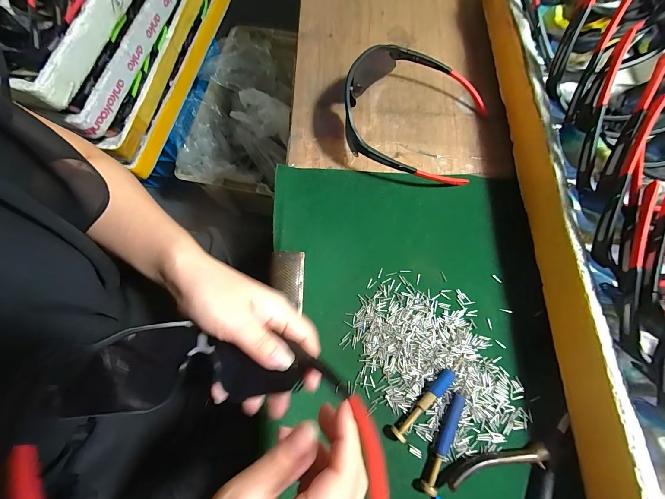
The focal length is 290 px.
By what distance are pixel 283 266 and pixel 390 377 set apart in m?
0.155

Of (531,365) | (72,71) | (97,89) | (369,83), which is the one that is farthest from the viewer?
(97,89)

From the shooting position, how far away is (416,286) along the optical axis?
0.310 m

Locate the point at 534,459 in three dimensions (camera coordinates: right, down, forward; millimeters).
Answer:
(179, 187, 257)

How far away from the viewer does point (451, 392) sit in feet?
0.907

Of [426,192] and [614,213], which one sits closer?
[614,213]

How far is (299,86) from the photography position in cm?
38.4

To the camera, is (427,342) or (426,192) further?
(426,192)

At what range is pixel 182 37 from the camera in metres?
0.754

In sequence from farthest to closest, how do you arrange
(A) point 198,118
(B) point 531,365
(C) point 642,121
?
(A) point 198,118 → (B) point 531,365 → (C) point 642,121

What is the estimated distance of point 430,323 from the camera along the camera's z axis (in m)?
0.298

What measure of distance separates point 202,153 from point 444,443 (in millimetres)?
890

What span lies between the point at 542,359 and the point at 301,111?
38.9 cm

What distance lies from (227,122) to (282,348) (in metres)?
0.983

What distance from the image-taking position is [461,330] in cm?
29.6

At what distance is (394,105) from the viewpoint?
37.8 cm

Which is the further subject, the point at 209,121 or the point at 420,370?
the point at 209,121

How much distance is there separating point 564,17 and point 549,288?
1.093 feet

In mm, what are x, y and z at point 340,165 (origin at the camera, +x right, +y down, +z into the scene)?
(9, -103, 356)

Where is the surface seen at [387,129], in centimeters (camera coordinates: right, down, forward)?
(7.0, -15.2, 36.6)

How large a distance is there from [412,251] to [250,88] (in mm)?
877

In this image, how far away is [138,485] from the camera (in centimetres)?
35.0

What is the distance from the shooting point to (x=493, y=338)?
0.295 m
